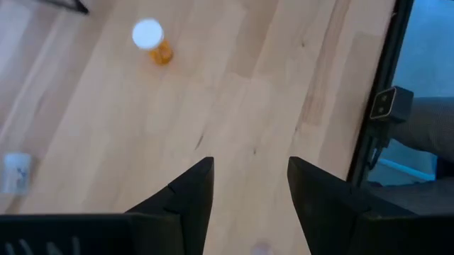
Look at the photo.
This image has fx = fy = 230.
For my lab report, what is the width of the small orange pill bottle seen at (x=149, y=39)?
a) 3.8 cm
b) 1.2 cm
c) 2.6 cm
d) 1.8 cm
a) 3.8 cm
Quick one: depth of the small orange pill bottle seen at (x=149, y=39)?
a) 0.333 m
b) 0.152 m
a) 0.333 m
